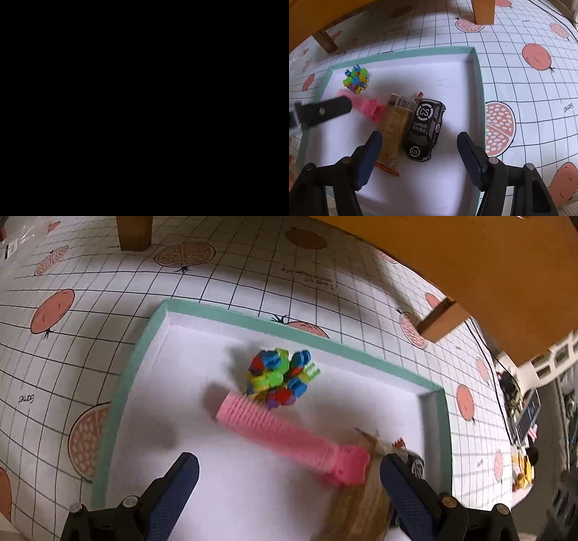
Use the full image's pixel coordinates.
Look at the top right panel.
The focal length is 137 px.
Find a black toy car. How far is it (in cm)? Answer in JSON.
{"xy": [426, 129], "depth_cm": 13.8}
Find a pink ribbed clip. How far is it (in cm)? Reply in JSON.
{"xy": [372, 109], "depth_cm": 16.8}
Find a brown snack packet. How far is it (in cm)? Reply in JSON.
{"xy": [396, 127], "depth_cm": 15.2}
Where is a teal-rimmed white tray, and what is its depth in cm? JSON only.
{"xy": [479, 82], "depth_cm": 15.5}
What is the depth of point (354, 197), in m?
0.046
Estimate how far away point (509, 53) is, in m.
0.184
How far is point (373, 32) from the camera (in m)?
0.330
